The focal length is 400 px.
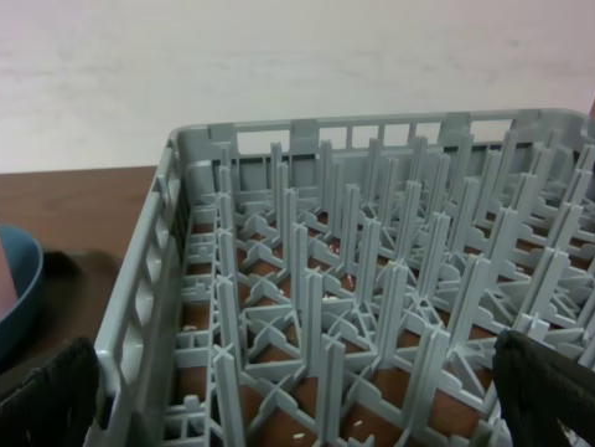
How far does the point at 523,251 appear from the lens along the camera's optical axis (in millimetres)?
391

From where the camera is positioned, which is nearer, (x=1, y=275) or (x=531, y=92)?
(x=1, y=275)

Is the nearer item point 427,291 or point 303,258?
point 303,258

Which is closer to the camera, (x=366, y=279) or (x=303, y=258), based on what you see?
(x=303, y=258)

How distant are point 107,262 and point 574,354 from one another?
0.399 meters

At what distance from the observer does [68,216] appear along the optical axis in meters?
0.473

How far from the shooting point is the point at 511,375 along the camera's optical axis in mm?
90

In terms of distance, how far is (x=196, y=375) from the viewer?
11.02 inches

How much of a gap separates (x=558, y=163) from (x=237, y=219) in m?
0.388

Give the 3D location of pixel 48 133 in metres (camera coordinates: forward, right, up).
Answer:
(0.554, -0.351, 0.127)

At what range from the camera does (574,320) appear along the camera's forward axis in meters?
0.308

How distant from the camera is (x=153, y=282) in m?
0.263

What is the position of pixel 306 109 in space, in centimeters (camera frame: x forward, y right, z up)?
(58.1, 1.3, 16.4)

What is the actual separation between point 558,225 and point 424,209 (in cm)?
12.5

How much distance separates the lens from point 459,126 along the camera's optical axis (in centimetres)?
47.9

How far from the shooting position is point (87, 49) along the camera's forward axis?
0.506 meters

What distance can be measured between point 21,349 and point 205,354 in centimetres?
14.5

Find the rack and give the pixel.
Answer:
[389,224]
